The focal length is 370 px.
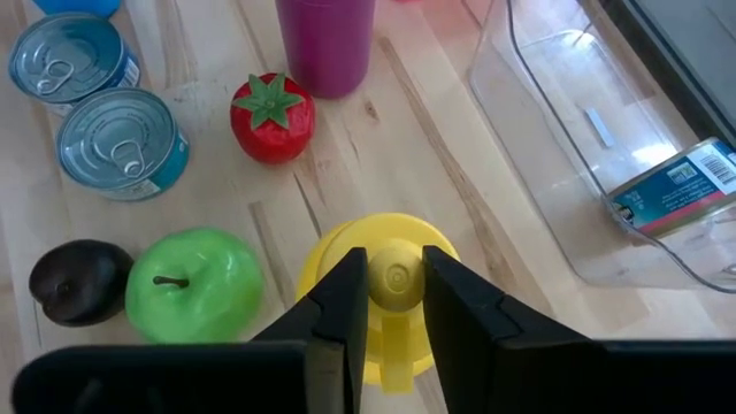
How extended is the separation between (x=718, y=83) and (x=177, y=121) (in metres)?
0.50

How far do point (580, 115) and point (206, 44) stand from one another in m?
0.35

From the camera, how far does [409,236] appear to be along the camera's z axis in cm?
11.9

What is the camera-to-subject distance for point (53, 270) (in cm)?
23.4

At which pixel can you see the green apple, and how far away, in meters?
(193, 283), 0.217 meters

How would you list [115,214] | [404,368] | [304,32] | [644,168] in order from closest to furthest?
[404,368] < [304,32] < [115,214] < [644,168]

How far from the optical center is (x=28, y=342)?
0.867 feet

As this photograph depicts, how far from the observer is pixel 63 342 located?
265 mm

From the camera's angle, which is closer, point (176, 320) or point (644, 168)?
point (176, 320)

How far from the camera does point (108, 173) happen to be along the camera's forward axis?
0.27m

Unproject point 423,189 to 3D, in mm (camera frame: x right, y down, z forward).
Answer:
(49, -13, 317)

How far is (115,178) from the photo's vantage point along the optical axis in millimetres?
270

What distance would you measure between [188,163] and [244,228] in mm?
75

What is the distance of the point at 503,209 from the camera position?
1.035 feet

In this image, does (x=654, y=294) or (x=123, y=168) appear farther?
(x=654, y=294)

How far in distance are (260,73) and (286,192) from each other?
0.12 metres

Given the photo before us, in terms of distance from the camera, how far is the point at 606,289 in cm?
30.0

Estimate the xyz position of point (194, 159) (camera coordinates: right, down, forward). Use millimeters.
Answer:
(-143, -38, 312)

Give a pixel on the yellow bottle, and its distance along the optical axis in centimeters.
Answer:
(385, 255), 11.0 centimeters
